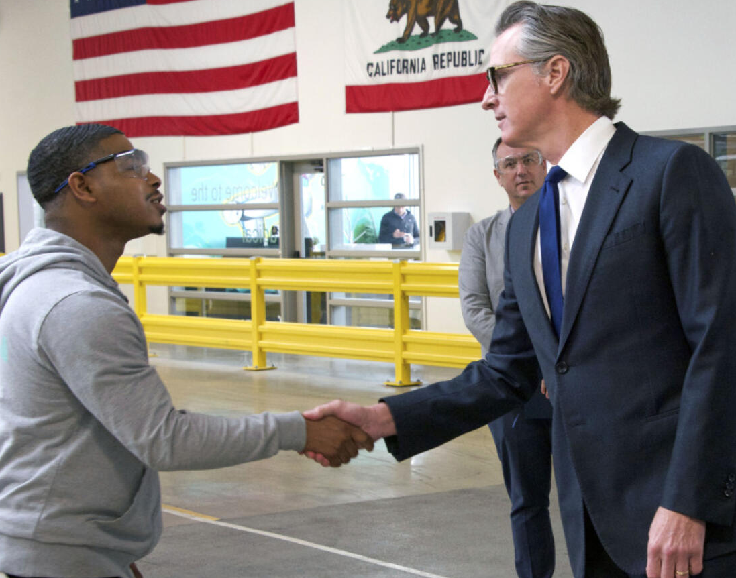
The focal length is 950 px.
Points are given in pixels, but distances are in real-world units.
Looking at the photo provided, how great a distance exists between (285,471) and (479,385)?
4.31 metres

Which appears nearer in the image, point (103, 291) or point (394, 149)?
point (103, 291)

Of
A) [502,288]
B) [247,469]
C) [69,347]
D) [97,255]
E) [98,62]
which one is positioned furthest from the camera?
[98,62]

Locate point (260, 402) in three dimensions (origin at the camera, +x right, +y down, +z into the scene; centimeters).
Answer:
(-102, 108, 902)

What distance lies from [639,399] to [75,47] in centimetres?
1558

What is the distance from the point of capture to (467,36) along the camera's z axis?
37.3 ft

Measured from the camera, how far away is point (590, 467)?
7.05 ft

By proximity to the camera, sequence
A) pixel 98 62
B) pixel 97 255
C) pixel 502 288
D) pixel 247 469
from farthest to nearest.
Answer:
pixel 98 62
pixel 247 469
pixel 502 288
pixel 97 255

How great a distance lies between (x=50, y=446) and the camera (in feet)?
6.83

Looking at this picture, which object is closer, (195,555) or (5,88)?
(195,555)

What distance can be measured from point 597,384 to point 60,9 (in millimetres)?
16280

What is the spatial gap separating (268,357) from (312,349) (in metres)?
1.90

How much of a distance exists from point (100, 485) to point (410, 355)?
7755 mm

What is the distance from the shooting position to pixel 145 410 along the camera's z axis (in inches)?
81.0

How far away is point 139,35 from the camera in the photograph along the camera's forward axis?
14.9 metres

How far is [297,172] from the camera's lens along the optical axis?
13.9 m

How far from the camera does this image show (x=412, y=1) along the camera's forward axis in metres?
11.9

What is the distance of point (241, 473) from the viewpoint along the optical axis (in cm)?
678

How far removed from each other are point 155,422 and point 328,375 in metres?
8.74

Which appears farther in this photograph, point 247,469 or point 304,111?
point 304,111

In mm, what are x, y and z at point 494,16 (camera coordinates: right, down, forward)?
(1470, -3179, 11020)

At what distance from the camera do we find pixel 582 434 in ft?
7.08

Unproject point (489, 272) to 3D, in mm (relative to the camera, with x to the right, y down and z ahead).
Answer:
(581, -79, 4533)
